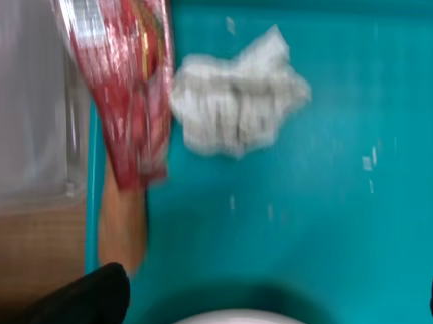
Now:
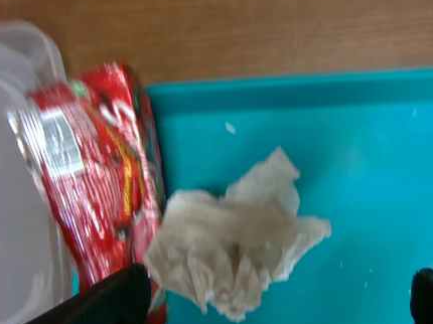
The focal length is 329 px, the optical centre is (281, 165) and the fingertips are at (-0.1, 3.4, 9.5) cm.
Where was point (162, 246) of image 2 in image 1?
[181, 86]
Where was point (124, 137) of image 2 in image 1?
[151, 10]
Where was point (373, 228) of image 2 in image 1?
[337, 112]
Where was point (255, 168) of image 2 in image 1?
[254, 41]
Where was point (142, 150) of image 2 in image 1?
[164, 21]
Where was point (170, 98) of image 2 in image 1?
out of view
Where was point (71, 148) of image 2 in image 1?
[96, 17]
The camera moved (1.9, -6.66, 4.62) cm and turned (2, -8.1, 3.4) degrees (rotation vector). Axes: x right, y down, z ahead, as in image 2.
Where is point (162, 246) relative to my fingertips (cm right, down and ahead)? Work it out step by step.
Match in image 1: (181, 86)
Lens distortion: small
Without the rotation = (181, 86) rotated by (-2, 8.1, -3.4) degrees = (227, 105)
Shift in y = 105 - 246 = -141 px
Pixels from centre = 105 - 165 = -60 px
Depth = (focal length × move down - pixels from centre × move ahead) / shift = (329 × (-6.66) - (-60) × 4.62) / (-141) = (-2191.14 - (-277.2)) / (-141) = -1913.94 / (-141) = 13.6 cm
Right of the camera = (x - centre x) × depth / focal length = (162 - 281) × 13.6 / 329 = -4.9 cm
Down from the camera = (y - centre y) × depth / focal length = (246 - 165) × 13.6 / 329 = 3.3 cm
Offset = (right, down, depth) - fingertips = (-4.9, 3.3, 13.6) - (-0.1, 3.4, 9.5) = (-4.8, -0.1, 4.1) cm
Would the fingertips close on that exact spot? no
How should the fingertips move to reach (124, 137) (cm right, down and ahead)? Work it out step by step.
Match in image 1: (151, 10)
Lens distortion: small
Without the rotation = (151, 10) rotated by (-2, 8.1, -3.4) degrees = (196, 37)
Shift in y = 37 - 137 = -100 px
Pixels from centre = 37 - 165 = -128 px
Depth = (focal length × move down - pixels from centre × move ahead) / shift = (329 × (-6.66) - (-128) × 4.62) / (-100) = (-2191.14 - (-591.36)) / (-100) = -1599.78 / (-100) = 16.0 cm
Right of the camera = (x - centre x) × depth / focal length = (124 - 281) × 16.0 / 329 = -7.6 cm
Down from the camera = (y - centre y) × depth / focal length = (137 - 165) × 16.0 / 329 = -1.4 cm
Offset = (right, down, depth) - fingertips = (-7.6, -1.4, 16.0) - (-0.1, 3.4, 9.5) = (-7.5, -4.8, 6.5) cm
Would the fingertips close on that exact spot? no
